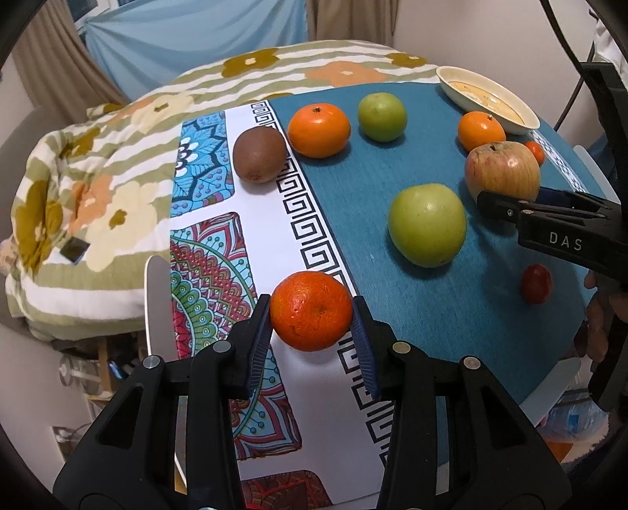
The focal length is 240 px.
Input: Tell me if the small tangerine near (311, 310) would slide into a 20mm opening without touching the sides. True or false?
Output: false
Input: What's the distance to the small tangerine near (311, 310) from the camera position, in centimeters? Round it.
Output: 9cm
